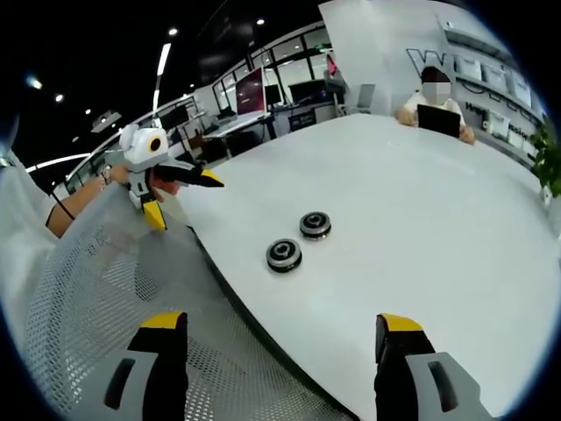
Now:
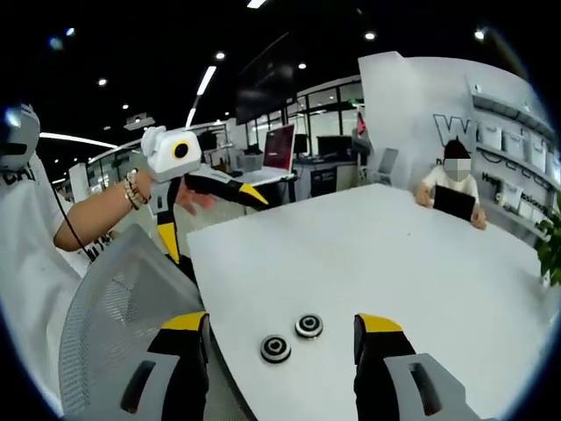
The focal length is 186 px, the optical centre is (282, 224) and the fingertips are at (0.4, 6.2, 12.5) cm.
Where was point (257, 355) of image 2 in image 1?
[263, 268]
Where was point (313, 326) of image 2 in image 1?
[319, 223]
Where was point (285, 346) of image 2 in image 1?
[293, 248]
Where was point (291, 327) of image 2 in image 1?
[296, 229]
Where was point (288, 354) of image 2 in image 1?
[299, 258]
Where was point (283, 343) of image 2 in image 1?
[291, 245]
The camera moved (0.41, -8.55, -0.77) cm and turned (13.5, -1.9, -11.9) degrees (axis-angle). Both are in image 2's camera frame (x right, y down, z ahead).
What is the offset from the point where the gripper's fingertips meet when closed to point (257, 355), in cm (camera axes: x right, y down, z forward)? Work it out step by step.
In image 1: (263, 268)
Lens distortion: too large to triangulate
Depth ≈ 22.0 cm
Right of the camera ≈ -3.6 cm
Down from the camera ≈ 19.0 cm
Offset = (right, down, depth) - fingertips = (-3.6, 19.0, 22.0) - (0.4, 6.2, 12.5) = (-4.0, 12.8, 9.5) cm
Would closing now pinch that exact spot? no
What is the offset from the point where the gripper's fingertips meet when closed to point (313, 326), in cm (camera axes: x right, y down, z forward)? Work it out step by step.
In image 1: (319, 223)
Lens distortion: too large to triangulate
Depth ≈ 24.4 cm
Right of the camera ≈ 4.6 cm
Down from the camera ≈ 15.1 cm
Offset = (right, down, depth) - fingertips = (4.6, 15.1, 24.4) - (0.4, 6.2, 12.5) = (4.2, 8.9, 11.9) cm
Would closing now pinch that exact spot? no
